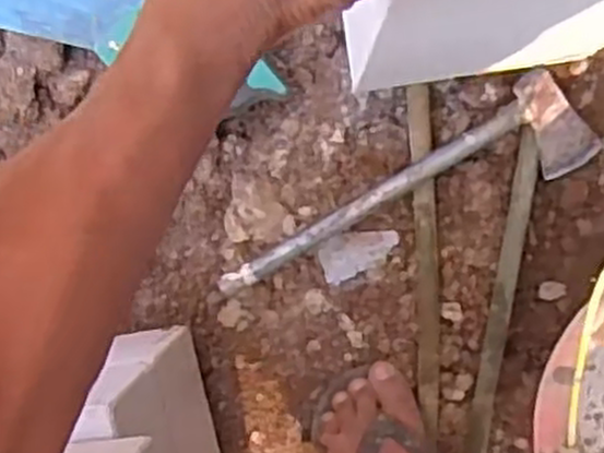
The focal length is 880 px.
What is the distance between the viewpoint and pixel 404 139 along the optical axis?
2.484 ft

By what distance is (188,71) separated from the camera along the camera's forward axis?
283mm

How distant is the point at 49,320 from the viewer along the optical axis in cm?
23.2

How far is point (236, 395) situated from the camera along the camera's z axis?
80.3cm

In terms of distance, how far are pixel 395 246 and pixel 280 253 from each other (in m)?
0.104

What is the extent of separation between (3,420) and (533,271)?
64.8cm

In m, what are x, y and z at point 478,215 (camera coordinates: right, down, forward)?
(0.156, -0.010, 0.780)

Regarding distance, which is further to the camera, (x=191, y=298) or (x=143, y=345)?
(x=191, y=298)

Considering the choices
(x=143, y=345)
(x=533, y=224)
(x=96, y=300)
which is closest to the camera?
(x=96, y=300)

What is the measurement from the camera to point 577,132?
2.457 ft

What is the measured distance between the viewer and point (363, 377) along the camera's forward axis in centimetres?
78.6

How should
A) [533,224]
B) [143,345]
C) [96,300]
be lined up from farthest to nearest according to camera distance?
[533,224]
[143,345]
[96,300]

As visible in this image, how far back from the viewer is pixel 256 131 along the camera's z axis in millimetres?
788

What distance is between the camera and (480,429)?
79.0 cm

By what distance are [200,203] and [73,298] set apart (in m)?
0.567

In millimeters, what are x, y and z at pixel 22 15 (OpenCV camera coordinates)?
(-247, -187, 767)

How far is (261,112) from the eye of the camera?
0.783m

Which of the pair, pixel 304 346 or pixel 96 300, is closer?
pixel 96 300

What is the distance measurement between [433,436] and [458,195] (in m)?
0.215

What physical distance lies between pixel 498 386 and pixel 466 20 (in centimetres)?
37.4

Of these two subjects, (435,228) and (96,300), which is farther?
(435,228)

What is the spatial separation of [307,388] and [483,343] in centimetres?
16.4

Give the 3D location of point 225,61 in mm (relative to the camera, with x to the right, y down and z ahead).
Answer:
(-26, -55, 292)
